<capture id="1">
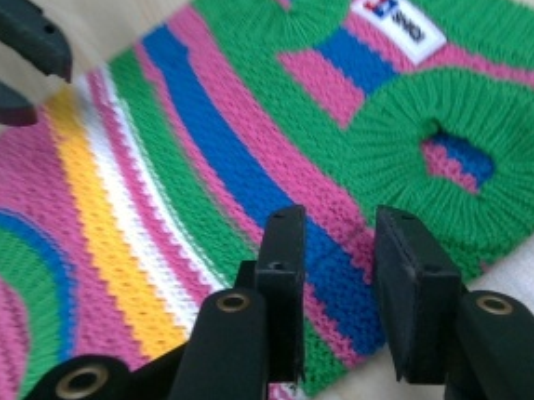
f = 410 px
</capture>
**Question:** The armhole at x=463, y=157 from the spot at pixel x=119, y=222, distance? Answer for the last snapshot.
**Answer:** I get 0.120 meters.

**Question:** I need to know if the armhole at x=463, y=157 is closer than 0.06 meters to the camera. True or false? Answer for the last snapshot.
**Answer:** False.

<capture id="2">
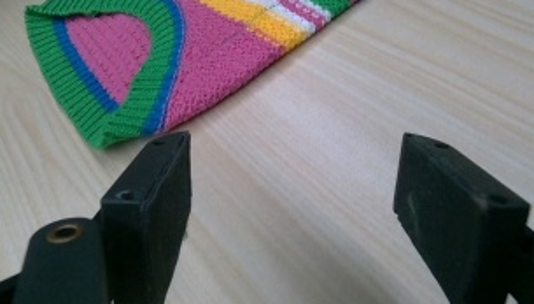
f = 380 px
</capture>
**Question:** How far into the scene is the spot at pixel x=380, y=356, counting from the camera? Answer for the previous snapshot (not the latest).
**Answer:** Approximately 0.112 meters.

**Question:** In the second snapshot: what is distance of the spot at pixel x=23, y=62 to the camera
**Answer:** Somewhere near 0.232 meters.

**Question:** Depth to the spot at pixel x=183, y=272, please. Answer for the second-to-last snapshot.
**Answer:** It's about 0.134 meters away.

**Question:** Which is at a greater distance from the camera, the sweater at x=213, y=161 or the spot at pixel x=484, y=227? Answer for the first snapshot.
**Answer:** I'd go with the sweater at x=213, y=161.

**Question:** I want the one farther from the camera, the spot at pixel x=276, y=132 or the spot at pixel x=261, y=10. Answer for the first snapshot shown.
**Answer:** Farther: the spot at pixel x=261, y=10

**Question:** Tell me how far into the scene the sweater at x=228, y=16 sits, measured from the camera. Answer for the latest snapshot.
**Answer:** About 0.201 meters from the camera.

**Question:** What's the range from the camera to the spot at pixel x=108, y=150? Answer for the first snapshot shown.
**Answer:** That's 0.165 meters.

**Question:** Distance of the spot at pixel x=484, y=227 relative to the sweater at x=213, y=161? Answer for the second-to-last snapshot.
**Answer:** Looks like 0.091 meters.

